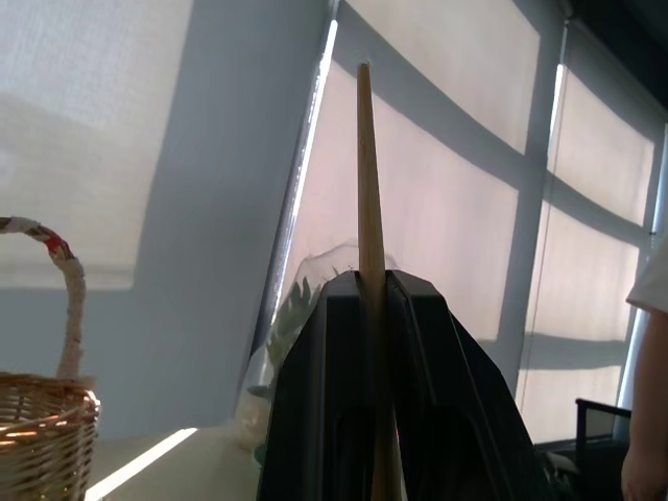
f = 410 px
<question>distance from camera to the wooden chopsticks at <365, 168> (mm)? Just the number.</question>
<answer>108</answer>
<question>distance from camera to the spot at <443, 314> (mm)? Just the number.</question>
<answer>72</answer>
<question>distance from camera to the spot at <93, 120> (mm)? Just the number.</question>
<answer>721</answer>
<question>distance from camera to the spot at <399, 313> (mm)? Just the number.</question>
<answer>78</answer>
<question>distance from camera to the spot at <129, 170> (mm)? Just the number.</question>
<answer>764</answer>
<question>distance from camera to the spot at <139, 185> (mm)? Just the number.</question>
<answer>774</answer>
